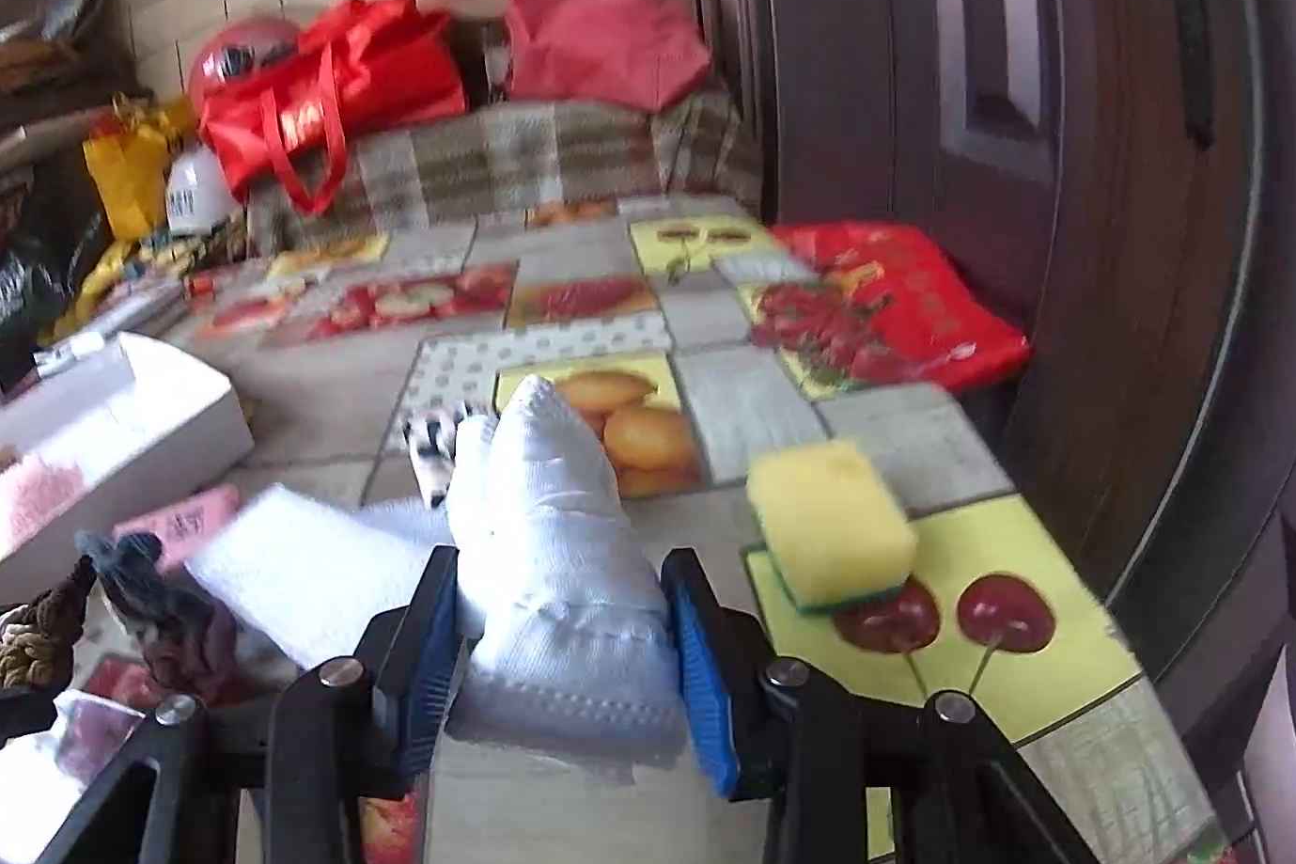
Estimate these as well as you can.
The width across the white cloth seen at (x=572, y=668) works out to 0.037 m.
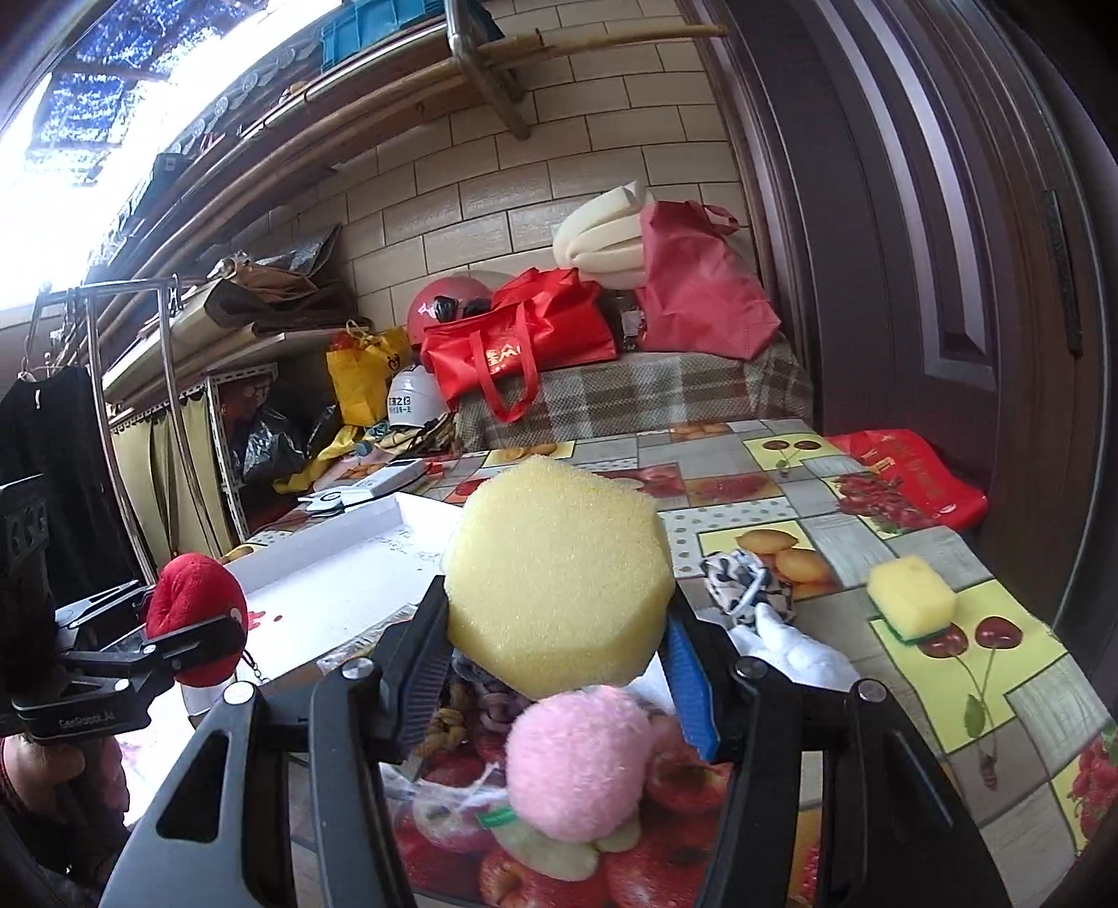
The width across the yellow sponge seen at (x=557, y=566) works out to 0.059 m.
